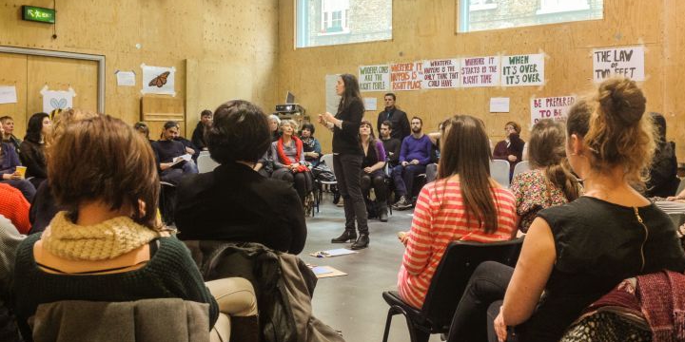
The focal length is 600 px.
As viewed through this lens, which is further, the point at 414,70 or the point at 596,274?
the point at 414,70

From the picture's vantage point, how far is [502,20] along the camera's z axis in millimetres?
8780

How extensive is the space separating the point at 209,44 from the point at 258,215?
8607 millimetres

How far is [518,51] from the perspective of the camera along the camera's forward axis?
857 centimetres

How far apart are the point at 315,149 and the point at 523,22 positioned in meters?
3.49

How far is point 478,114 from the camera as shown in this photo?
8988 millimetres

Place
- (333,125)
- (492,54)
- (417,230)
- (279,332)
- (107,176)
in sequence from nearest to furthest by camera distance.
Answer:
1. (107,176)
2. (279,332)
3. (417,230)
4. (333,125)
5. (492,54)

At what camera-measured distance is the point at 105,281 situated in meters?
1.28

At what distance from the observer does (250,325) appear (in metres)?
1.68

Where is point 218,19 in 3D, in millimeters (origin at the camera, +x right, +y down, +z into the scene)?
(-2106, -2574, 10194)

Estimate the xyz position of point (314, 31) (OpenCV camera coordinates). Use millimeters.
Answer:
(-509, -2529, 10910)

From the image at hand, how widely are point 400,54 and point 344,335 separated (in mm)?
7128

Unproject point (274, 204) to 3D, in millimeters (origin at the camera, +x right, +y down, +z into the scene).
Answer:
(-232, 115, 2051)

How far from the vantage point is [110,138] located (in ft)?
4.40

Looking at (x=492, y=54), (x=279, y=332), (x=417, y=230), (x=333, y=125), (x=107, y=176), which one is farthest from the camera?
(x=492, y=54)

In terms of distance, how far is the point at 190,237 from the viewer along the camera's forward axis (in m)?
2.10

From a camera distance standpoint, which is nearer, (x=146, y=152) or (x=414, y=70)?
(x=146, y=152)

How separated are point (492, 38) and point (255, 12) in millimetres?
4327

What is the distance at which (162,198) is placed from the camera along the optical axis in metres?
6.69

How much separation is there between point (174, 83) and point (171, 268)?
28.8ft

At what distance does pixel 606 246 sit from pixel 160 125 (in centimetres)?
877

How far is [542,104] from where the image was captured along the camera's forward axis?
27.5ft
